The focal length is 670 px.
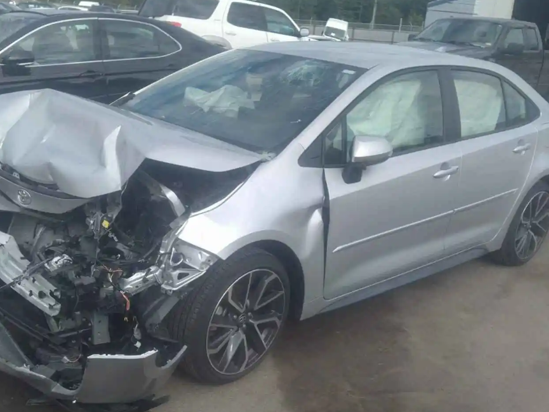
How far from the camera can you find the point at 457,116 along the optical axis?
456 centimetres

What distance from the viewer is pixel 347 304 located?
4.00m

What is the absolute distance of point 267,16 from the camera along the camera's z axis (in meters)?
13.5

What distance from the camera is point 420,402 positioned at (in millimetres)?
3629

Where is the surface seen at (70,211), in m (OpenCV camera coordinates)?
(-0.98, 0.03, 3.20)

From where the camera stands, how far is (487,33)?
12.9 m

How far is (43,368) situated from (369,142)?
1.96 meters

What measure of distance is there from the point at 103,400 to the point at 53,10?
233 inches

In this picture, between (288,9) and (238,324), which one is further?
(288,9)

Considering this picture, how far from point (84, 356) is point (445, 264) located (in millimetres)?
2726

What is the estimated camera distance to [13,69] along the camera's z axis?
6.80 metres

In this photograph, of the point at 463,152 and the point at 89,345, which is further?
the point at 463,152

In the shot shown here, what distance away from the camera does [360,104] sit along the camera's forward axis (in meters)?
3.93

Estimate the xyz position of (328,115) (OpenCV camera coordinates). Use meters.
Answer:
(0.30, -0.50, 3.76)

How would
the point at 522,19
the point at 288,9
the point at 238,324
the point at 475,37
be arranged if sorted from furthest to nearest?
the point at 288,9 → the point at 522,19 → the point at 475,37 → the point at 238,324

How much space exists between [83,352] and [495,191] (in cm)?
319

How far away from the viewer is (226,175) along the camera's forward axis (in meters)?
3.38

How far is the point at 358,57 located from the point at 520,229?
2105mm

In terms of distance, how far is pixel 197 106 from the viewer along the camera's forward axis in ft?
13.9

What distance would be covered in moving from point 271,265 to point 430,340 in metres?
1.46

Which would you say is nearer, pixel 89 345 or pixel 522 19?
pixel 89 345

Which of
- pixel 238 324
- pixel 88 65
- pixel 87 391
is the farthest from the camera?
pixel 88 65

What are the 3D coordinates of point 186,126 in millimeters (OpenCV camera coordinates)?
(-527, -472, 4005)
